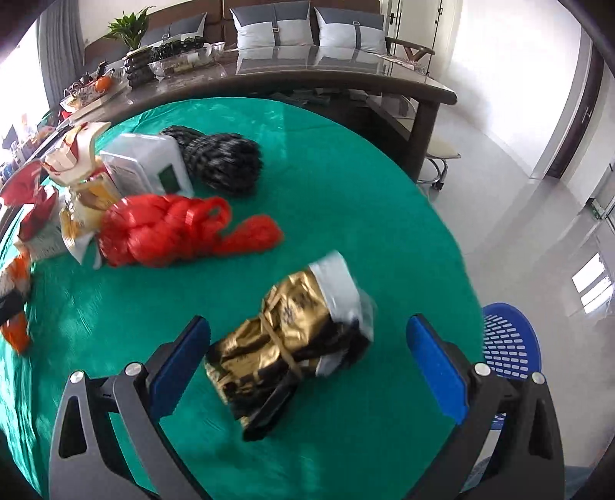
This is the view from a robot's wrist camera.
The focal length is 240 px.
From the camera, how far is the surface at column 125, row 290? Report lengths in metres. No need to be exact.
0.12
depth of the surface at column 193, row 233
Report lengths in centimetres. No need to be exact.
12
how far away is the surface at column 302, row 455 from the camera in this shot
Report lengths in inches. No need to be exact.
3
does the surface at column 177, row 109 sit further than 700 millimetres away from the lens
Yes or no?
no
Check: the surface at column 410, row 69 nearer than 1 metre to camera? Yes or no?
yes
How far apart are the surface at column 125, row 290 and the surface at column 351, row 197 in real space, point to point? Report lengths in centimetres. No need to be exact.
18
